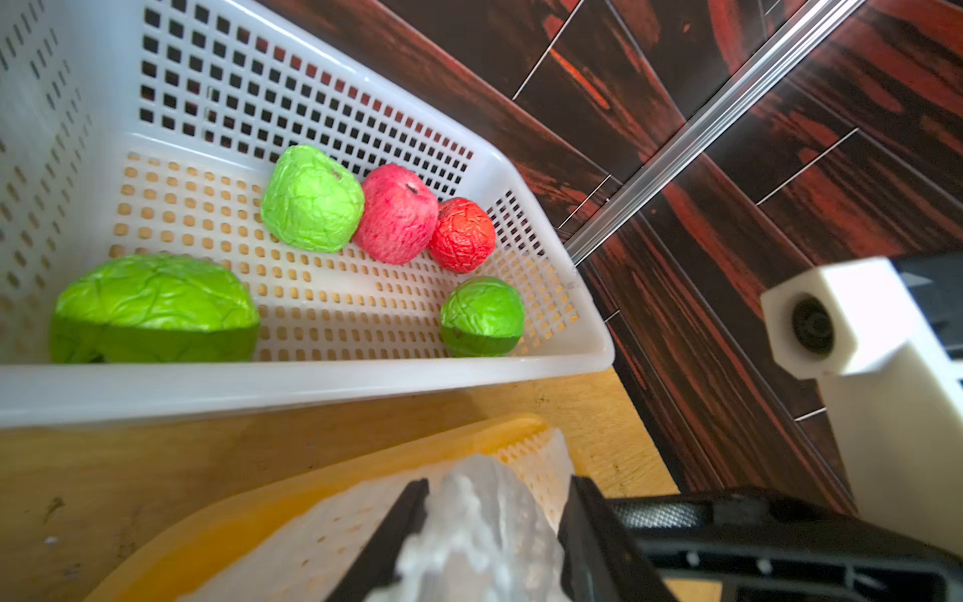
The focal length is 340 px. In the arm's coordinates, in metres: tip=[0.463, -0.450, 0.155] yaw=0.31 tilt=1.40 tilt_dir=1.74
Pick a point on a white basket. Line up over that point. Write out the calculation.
White basket: pixel (158, 99)
Going straight down, the gripper lands at: (315, 597)
Gap right in the image ~ -0.202 m
Gap up in the image ~ 0.204 m
Image right, in the arm's axes = (cos(yaw), sin(yaw)) = (cos(0.31), sin(0.31)) = (0.952, 0.305)
Image up, in the arm's axes = (-sin(yaw), cos(yaw)) = (-0.305, 0.952)
Move = gap right * image right + gap up * image up = -0.202 * (0.952, 0.305) + 0.204 * (-0.305, 0.952) = (-0.255, 0.133) m
Target = tip + move = (0.463, -0.450) + (-0.255, 0.133) = (0.208, -0.317) m
Length of the move = sqrt((-0.255)**2 + 0.133**2) = 0.288 m
Lined up already (within 0.02 m)? 0.288 >= 0.02, so no
